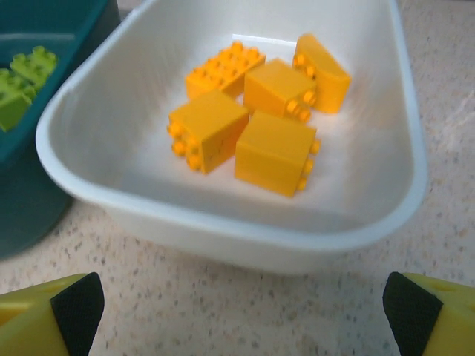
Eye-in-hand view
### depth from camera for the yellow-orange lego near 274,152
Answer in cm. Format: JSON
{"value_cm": 15.6}

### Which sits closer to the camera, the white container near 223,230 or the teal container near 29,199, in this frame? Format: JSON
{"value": "white container"}

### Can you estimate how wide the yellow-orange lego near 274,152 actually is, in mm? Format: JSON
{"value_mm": 44}

